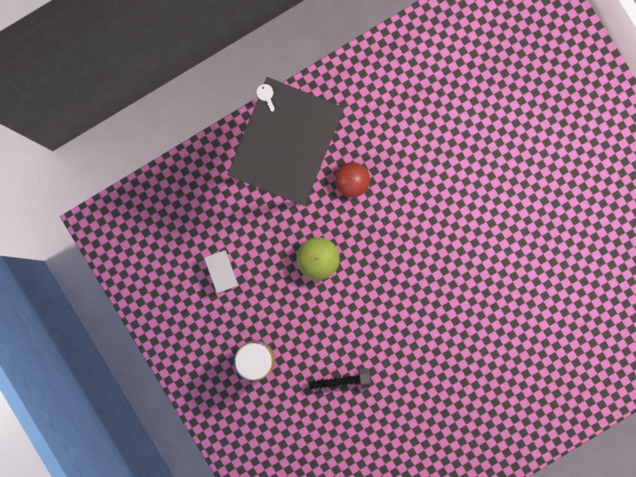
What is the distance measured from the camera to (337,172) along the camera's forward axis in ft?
10.59

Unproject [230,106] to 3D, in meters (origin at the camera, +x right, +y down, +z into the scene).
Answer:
(-0.194, -0.290, 3.949)

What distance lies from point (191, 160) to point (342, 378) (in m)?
0.48

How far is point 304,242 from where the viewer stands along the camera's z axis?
322.3cm

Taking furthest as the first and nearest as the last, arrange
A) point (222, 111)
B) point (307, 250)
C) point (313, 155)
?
point (222, 111)
point (307, 250)
point (313, 155)

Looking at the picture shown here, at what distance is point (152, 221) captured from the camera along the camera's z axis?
3.27m

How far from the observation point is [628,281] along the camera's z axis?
3.26 meters

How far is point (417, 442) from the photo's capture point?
3252mm

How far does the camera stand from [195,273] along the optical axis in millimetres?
3264

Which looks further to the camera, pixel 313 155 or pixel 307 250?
pixel 307 250

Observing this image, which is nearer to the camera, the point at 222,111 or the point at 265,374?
the point at 265,374

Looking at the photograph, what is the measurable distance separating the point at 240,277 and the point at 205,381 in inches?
7.87

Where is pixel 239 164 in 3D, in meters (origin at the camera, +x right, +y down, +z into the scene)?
(-0.131, -0.123, 3.000)

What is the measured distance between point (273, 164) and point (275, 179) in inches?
1.01

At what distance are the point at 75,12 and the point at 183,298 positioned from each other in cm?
66.5

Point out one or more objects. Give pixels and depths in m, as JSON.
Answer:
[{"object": "bolt", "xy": [343, 381], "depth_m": 3.234}, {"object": "jar", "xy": [254, 360], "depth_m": 3.138}]

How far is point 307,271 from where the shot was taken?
10.510ft

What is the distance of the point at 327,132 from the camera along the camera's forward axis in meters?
3.00
